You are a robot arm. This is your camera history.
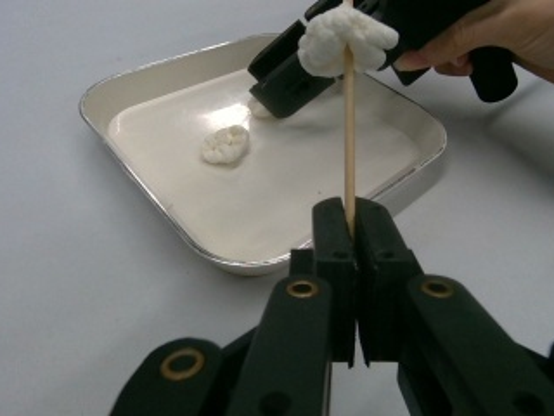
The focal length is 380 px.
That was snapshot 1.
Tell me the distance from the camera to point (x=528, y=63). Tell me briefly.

Point (x=528, y=63) is at a depth of 18.7 cm.

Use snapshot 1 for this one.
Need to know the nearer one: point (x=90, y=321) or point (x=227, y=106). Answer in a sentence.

In the depth comparison of point (x=90, y=321) and point (x=227, y=106), the closer one is point (x=90, y=321).

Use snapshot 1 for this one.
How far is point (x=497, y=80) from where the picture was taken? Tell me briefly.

Along the camera's viewing axis, point (x=497, y=80) is 19.8 cm out.

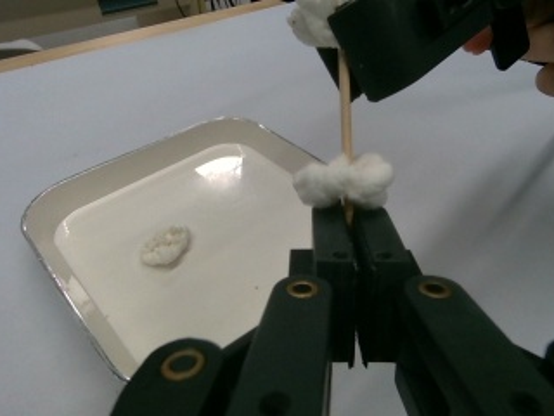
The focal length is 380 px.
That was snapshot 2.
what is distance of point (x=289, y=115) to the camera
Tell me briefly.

Point (x=289, y=115) appears at a camera distance of 31.3 cm.

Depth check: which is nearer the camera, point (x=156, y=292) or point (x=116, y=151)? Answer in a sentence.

When point (x=156, y=292) and point (x=116, y=151) are compared by distance to the camera, the closer is point (x=156, y=292).

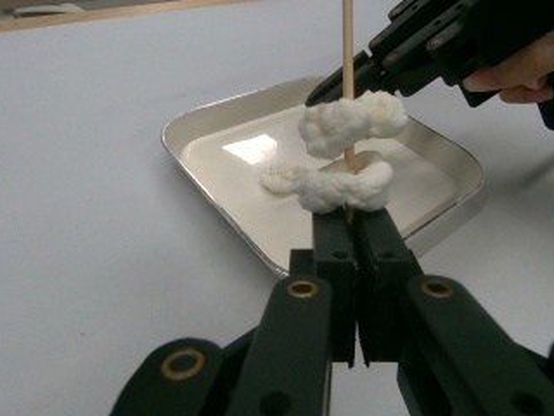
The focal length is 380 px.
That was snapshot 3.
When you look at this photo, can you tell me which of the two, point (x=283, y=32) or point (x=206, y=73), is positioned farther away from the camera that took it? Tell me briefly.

For point (x=283, y=32) versus point (x=206, y=73), the deeper object is point (x=283, y=32).

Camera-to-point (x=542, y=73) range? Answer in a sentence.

Seen from the camera, point (x=542, y=73) lies at a depth of 16.1 cm.

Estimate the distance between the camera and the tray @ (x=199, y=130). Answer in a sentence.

From where the picture was taken, the tray @ (x=199, y=130) is about 24.4 cm away.

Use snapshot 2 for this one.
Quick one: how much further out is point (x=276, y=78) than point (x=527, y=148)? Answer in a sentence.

From the viewpoint, point (x=276, y=78) is farther than point (x=527, y=148) by approximately 9.2 cm.

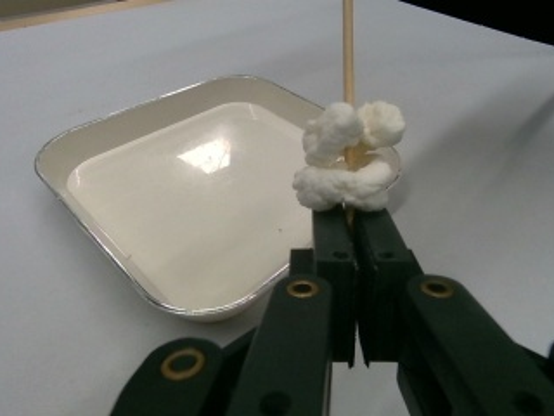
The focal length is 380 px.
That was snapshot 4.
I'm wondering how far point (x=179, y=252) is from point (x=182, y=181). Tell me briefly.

Between point (x=182, y=181) and point (x=179, y=252), the distance is 5.0 cm.

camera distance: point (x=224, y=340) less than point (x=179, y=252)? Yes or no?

yes

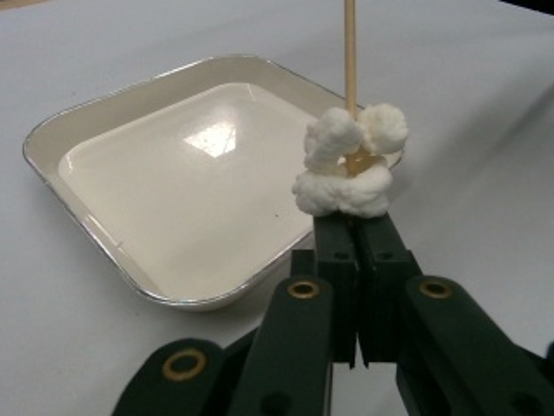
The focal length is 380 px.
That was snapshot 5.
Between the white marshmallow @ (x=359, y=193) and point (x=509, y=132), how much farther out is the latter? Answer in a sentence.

The extra depth of point (x=509, y=132) over the white marshmallow @ (x=359, y=193) is 14.0 cm.

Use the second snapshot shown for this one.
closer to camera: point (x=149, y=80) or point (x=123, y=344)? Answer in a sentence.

Between point (x=149, y=80) and point (x=123, y=344), the lens is nearest to point (x=123, y=344).

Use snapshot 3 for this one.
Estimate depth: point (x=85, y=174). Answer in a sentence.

Judging by eye, point (x=85, y=174) is 22.1 cm from the camera.

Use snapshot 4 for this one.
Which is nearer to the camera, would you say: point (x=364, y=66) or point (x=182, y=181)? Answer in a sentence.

Out of point (x=364, y=66) and point (x=182, y=181), closest to the camera is point (x=182, y=181).

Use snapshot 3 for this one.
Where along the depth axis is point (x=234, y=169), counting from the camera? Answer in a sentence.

Judging by eye, point (x=234, y=169) is 22.6 cm from the camera.

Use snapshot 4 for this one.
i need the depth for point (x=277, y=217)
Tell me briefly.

Looking through the camera, point (x=277, y=217) is about 19.2 cm away.

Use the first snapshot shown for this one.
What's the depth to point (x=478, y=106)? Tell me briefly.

Measured from the camera, point (x=478, y=106) is 24.8 cm away.

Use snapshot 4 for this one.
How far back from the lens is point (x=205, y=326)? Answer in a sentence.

The estimated depth of point (x=205, y=326) from the camera is 15.1 cm.

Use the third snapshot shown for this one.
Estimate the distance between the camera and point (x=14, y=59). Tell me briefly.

In camera coordinates, point (x=14, y=59) has a depth of 31.3 cm.

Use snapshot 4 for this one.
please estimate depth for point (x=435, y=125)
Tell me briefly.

The distance from the camera to point (x=435, y=125) is 26.2 cm.

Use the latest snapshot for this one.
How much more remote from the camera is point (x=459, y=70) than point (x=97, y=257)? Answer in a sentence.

Along the depth axis, point (x=459, y=70) lies beyond point (x=97, y=257) by 12.0 cm.

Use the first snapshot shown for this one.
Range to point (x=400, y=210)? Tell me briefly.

The distance between the lens and point (x=400, y=210) is 18.0 cm.

